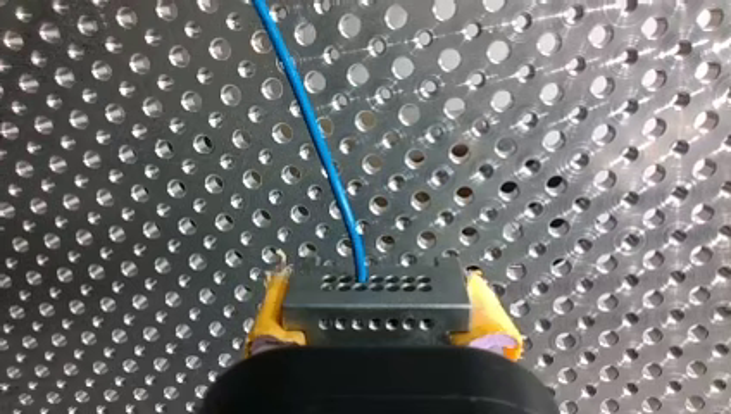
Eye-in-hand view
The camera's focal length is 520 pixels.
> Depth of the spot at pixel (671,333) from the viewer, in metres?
0.248 m
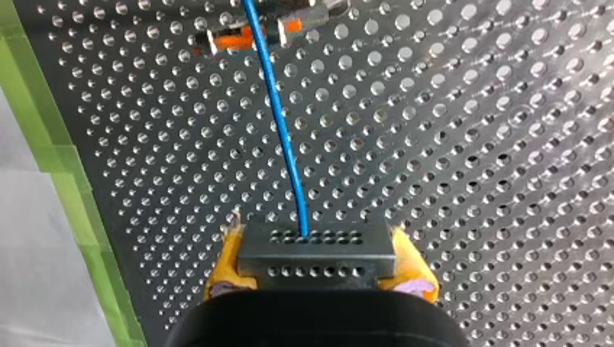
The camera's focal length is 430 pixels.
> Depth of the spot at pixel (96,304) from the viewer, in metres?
0.485 m
